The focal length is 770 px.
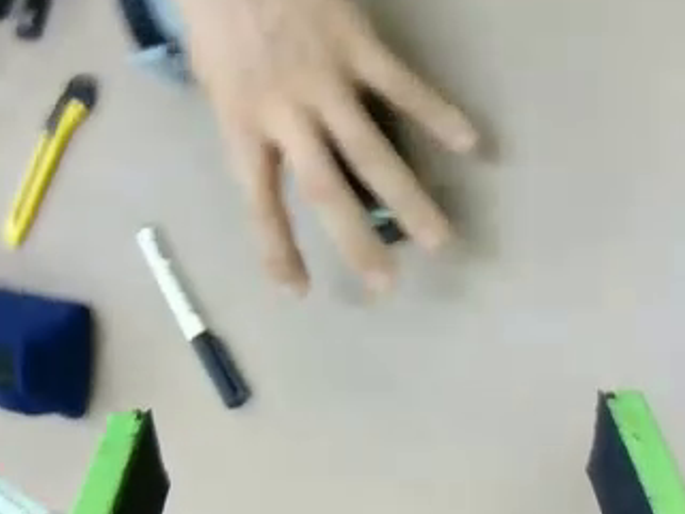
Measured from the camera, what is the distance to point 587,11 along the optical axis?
0.347 m

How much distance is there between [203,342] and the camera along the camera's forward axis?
45.2cm

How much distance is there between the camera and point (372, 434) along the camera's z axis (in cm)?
39.0

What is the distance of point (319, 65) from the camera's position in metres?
0.350

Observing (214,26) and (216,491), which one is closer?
(214,26)

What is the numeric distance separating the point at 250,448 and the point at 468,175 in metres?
0.197

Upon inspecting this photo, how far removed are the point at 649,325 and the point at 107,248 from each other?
1.187ft

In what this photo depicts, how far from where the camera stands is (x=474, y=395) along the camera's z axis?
36.1 centimetres

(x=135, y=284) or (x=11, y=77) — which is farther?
(x=11, y=77)

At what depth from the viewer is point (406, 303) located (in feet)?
1.273

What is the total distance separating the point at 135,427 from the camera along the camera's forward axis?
0.417 feet

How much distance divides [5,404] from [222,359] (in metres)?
0.158

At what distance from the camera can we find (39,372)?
47.4 centimetres

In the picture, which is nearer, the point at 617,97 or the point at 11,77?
the point at 617,97

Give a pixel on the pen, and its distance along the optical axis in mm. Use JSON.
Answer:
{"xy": [193, 318], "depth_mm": 461}

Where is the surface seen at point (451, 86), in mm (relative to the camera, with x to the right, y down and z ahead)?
(56, -87, 386)

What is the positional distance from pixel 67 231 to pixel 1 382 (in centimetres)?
13.7

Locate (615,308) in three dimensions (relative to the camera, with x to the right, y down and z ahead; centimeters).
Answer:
(12.0, 2.3, 32.8)
